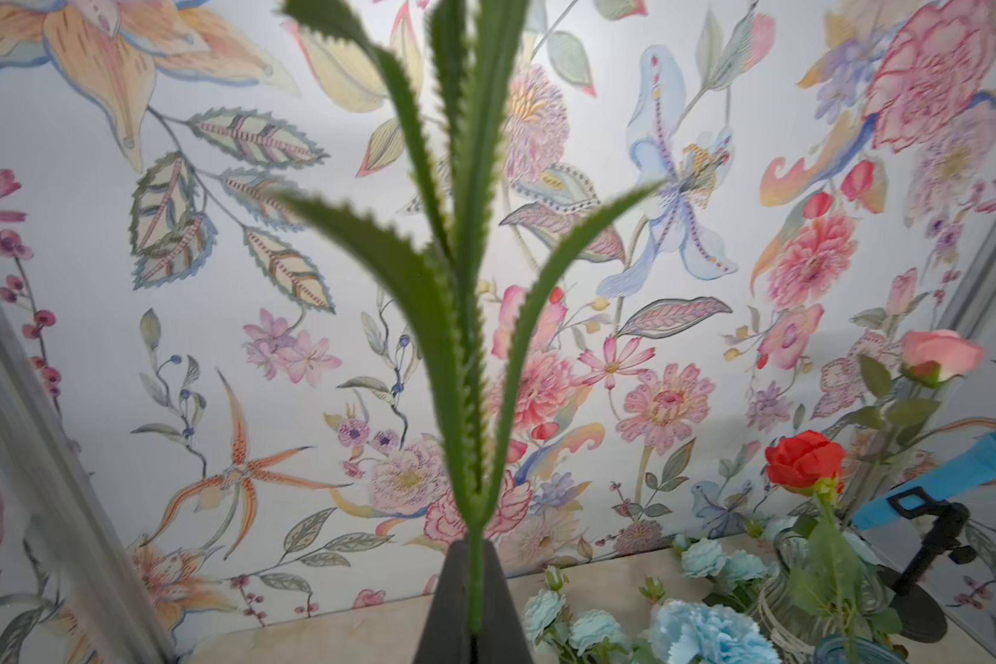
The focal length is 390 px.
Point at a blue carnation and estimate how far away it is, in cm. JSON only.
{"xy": [703, 560], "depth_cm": 60.4}
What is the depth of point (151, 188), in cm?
33.2
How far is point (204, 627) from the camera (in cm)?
54.2
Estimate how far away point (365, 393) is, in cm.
44.9
